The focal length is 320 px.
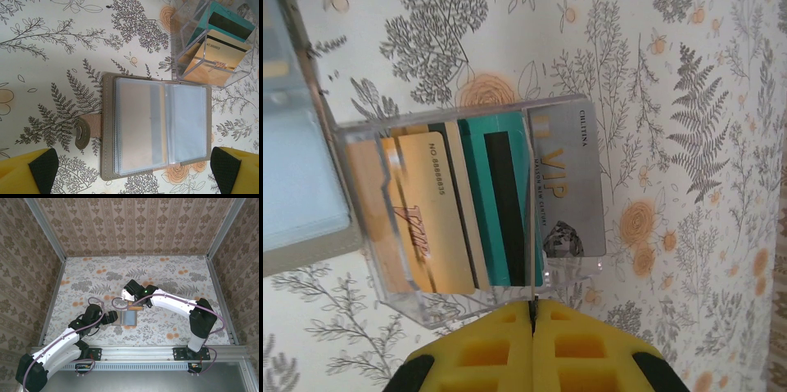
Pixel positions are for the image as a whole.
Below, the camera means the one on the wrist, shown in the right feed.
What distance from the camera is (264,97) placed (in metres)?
0.140

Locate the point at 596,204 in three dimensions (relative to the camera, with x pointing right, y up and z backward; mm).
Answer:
(37, -5, -173)

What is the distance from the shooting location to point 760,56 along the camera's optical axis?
341 mm

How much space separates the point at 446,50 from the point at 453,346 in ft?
0.544

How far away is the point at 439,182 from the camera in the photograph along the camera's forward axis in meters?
0.152

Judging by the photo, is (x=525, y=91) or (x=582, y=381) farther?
(x=525, y=91)

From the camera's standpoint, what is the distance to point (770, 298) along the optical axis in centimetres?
46.9

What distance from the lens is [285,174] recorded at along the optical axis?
0.148 meters

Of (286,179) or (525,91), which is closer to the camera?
(286,179)

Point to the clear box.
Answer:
[438,306]

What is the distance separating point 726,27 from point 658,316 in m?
0.295

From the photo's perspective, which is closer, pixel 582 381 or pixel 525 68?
pixel 582 381

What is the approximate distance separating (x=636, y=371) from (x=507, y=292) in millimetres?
131

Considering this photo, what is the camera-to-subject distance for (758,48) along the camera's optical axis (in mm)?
337

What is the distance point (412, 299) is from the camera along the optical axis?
0.189 metres

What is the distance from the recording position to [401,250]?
0.174m

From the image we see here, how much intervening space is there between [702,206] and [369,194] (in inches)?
12.52

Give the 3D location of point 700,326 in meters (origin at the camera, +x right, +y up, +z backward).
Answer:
(0.207, -0.157, -0.380)
